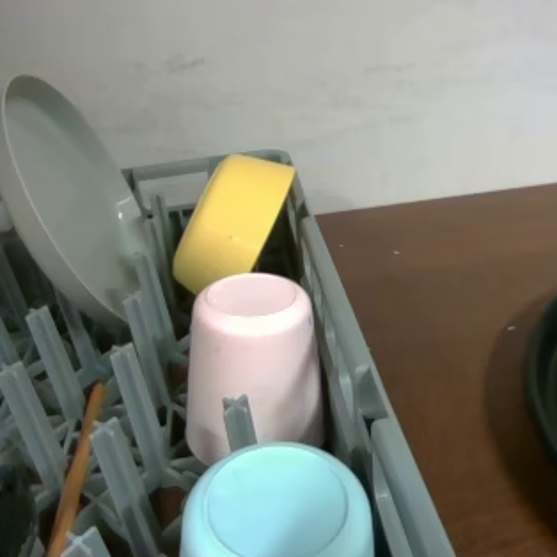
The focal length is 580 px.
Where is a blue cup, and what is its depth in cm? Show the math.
Pixel: (279, 527)
Edges: (183, 524), (371, 524)
Apparent span = 371 - 183 = 188 px
Physical span: about 5.6 cm
Distance from the camera = focal length * physical span / apparent span = 580 * 5.6 / 188 = 17.3 cm
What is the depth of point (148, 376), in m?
0.341
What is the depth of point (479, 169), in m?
0.628
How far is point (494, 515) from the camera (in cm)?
28.3
